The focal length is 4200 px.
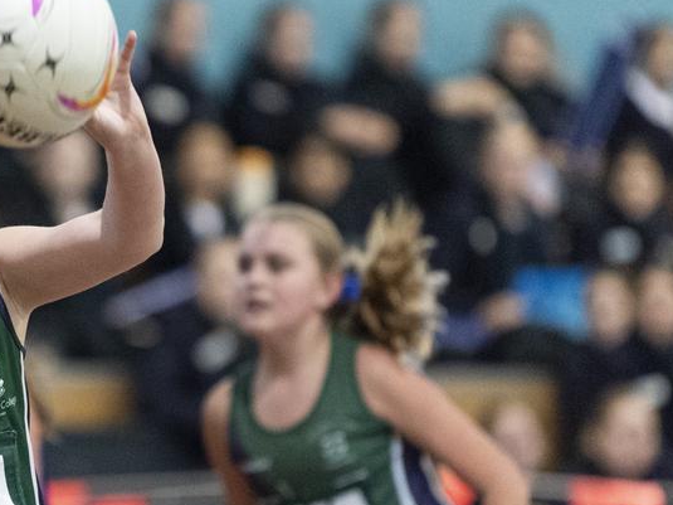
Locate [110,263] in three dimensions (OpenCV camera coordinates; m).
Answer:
(-0.38, 0.02, 6.97)

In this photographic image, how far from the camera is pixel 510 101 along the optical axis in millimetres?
22641

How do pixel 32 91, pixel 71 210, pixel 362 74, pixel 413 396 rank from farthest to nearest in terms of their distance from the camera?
pixel 362 74 > pixel 71 210 > pixel 413 396 > pixel 32 91

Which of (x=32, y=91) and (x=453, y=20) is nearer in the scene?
(x=32, y=91)

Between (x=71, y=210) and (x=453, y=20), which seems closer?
(x=71, y=210)

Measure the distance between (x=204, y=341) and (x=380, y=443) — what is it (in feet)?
26.0

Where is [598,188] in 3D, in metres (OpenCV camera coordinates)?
(1.36, -0.33, 21.92)

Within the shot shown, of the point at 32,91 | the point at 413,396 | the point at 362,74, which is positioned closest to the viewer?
the point at 32,91

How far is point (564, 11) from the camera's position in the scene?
81.6 feet

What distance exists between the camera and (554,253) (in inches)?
815

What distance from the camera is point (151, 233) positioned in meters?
6.89

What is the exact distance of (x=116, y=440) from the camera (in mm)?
17378

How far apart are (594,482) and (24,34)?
1049 centimetres

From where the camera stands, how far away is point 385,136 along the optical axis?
2136 centimetres

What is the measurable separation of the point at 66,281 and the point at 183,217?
1219cm

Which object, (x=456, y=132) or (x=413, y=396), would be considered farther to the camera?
(x=456, y=132)

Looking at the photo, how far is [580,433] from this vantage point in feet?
59.1

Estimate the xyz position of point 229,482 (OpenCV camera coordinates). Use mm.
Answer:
(-261, 563, 10252)

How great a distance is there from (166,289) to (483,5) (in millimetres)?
6101

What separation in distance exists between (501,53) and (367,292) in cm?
1266

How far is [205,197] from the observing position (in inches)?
761

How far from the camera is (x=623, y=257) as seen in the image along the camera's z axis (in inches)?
821

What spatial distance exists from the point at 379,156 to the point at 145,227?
14241mm
